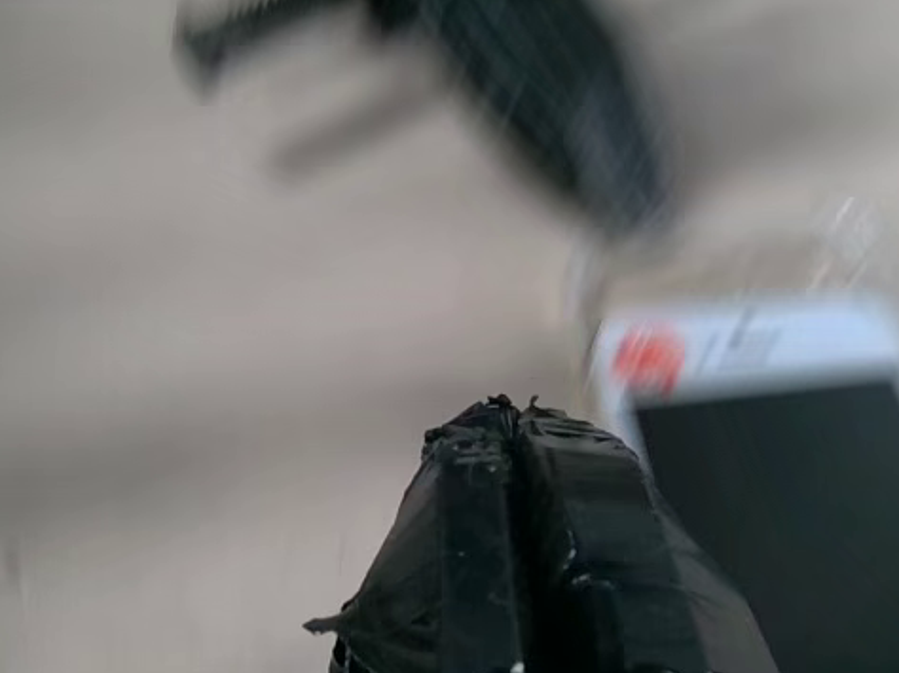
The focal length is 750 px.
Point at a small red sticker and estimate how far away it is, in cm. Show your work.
Position in the image: (651, 355)
Endpoints: (617, 351), (681, 363)
Span in pixels = √((681 - 617)² + (363 - 351)²) = 65 px
Physical span ≈ 1.2 cm
Depth = focal length · physical span / span in pixels = 750 · 1.2 / 65 = 13.8 cm
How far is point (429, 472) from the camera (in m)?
0.077
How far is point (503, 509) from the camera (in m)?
0.071
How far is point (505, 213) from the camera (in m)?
0.163
